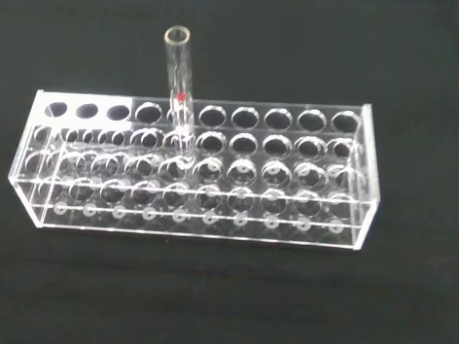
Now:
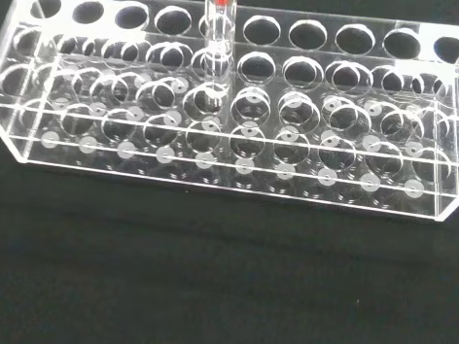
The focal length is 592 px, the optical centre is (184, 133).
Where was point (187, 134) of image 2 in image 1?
[164, 194]
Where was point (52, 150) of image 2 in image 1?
[62, 215]
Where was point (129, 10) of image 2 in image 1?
[116, 107]
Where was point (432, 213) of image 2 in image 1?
[351, 243]
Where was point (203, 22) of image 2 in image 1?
[170, 113]
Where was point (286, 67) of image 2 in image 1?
[232, 142]
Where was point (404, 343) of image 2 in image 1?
[335, 340]
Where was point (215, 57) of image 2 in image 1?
[181, 138]
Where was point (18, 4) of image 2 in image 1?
[35, 108]
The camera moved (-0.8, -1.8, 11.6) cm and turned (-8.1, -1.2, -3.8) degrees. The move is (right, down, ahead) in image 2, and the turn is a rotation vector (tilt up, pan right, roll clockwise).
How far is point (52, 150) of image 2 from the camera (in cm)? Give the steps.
Match in image 1: (62, 215)
Lens distortion: small
With the camera's turn undone = (62, 215) rotated by (8.1, 1.2, 3.8) degrees = (74, 123)
Parallax in y = 123 − 150 = -27 px
Pixels from centre = 123 − 133 = -10 px
Depth = (focal length × move down − pixels from centre × move ahead) / parallax = (592 × (-1.8) − (-10) × 11.6) / (-27) = (-1065.6 − (-116)) / (-27) = -949.6 / (-27) = 35.2 cm
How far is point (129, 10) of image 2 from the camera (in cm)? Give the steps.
Match in image 1: (116, 107)
Lens distortion: small
With the camera's turn undone = (116, 107) rotated by (8.1, 1.2, 3.8) degrees = (132, 18)
Parallax in y = 18 − 10 = 8 px, too small to triangulate
Estimated depth ≈ 34.3 cm
